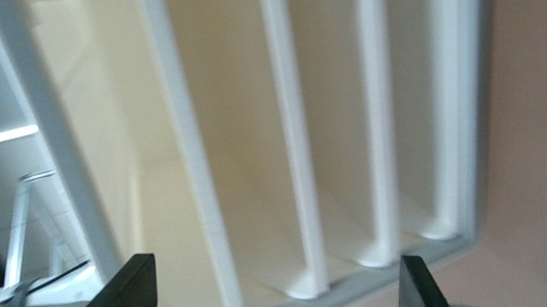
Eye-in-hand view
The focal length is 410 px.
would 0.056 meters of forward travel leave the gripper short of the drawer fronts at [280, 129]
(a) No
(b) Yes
b
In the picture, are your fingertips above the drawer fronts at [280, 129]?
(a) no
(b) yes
a
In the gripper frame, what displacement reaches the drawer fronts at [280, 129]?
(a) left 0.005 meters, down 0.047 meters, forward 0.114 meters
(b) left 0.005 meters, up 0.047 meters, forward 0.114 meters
b
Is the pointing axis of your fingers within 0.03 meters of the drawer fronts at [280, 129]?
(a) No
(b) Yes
a
